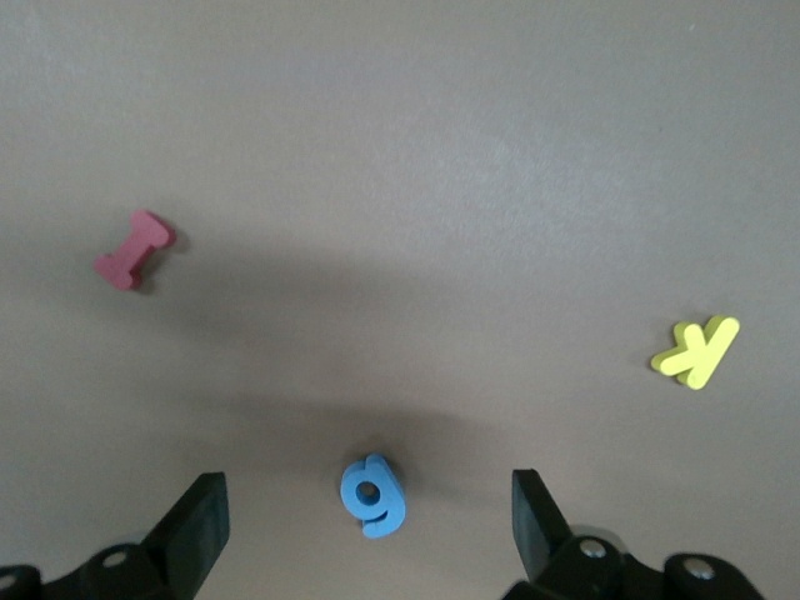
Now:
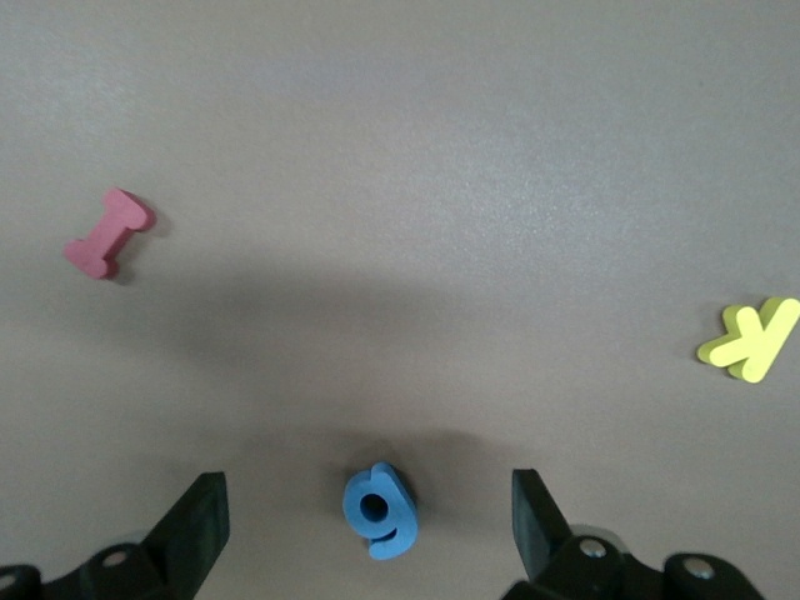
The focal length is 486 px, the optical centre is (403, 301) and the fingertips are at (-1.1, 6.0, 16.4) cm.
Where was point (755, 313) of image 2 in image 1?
[700, 329]
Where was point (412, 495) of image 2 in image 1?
[402, 481]
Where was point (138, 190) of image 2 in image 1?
[161, 211]
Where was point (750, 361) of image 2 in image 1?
[694, 371]
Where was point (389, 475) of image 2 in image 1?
[381, 465]
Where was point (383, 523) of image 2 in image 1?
[375, 506]
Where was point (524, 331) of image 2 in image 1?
[503, 328]
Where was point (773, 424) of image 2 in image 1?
[713, 424]
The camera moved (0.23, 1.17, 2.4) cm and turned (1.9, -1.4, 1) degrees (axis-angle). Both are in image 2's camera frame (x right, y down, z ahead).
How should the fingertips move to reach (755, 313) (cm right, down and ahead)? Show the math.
Same point in image 1: (700, 329)
Lens distortion: small
Corrected for the turn = (700, 329) rotated by (-1.9, 1.4, -1) degrees = (718, 340)
Disparity in x = 718 − 755 = -37 px
Pixels from centre = 718 − 403 = 315 px
Depth = (focal length × move right − pixels from centre × move ahead) / disparity = (486 × 0.23 − 315 × 2.4) / (-37) = (111.78 − 756) / (-37) = -644.22 / (-37) = 17.4 cm
Right of the camera ≈ 12.8 cm
Down from the camera ≈ 0.4 cm
Offset = (right, down, depth) − fingertips = (12.8, 0.4, 17.4) − (-1.1, 6.0, 16.4) = (13.9, -5.6, 1.0) cm
Between the fingers? no
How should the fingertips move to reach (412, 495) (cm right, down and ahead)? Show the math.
Same point in image 1: (402, 481)
Lens distortion: small
Corrected for the turn = (402, 481) rotated by (-1.9, 1.4, -1) degrees = (417, 500)
Disparity in x = 417 − 412 = 5 px, too small to triangulate
Depth ≈ 18.8 cm
Right of the camera = (x − centre x) × depth / focal length = (412 − 403) × 18.8 / 486 = 0.3 cm
Down from the camera = (y − centre y) × depth / focal length = (495 − 301) × 18.8 / 486 = 7.5 cm
Offset = (right, down, depth) − fingertips = (0.3, 7.5, 18.8) − (-1.1, 6.0, 16.4) = (1.4, 1.5, 2.4) cm
Between the fingers? no
